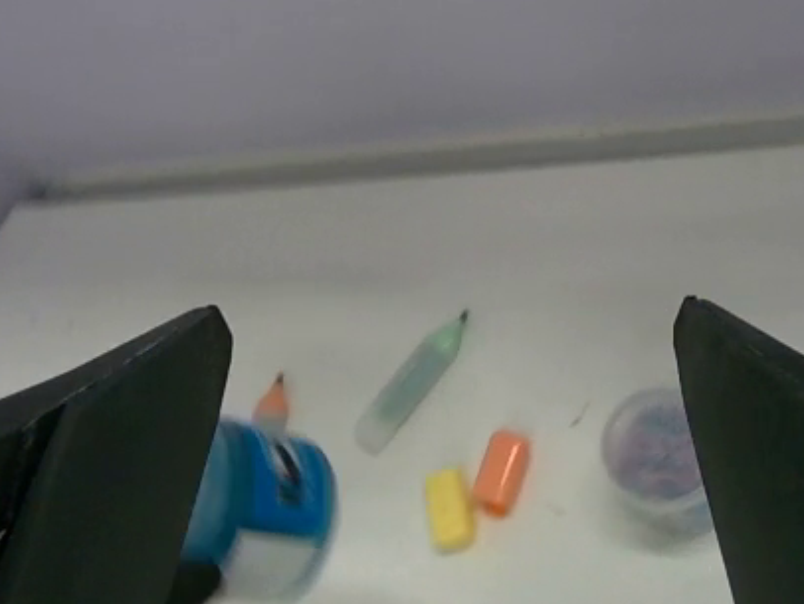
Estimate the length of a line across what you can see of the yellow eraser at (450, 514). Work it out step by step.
Physical size ≈ 4.4 cm
Edges: (443, 469), (456, 549)
Size in pixels = √((456 - 443)² + (549 - 469)²) = 81 px
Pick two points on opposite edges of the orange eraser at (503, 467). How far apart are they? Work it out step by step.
Physical size ≈ 4.4 cm
Edges: (488, 511), (516, 434)
Size in pixels = √((516 - 488)² + (511 - 434)²) = 82 px
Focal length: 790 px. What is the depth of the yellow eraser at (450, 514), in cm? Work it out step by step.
Distance from the camera = focal length × physical size / size in pixels = 790 × 4.4 / 81 = 42.9 cm
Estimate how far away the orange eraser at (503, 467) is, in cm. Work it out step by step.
Distance from the camera = focal length × physical size / size in pixels = 790 × 4.4 / 82 = 42.4 cm
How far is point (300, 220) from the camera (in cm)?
64.8
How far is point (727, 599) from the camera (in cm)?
36.9
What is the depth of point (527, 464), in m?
0.440
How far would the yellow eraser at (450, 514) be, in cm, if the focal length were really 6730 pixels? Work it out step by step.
Distance from the camera = focal length × physical size / size in pixels = 6730 × 4.4 / 81 = 365.6 cm
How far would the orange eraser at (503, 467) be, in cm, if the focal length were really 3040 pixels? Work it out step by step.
Distance from the camera = focal length × physical size / size in pixels = 3040 × 4.4 / 82 = 163.1 cm
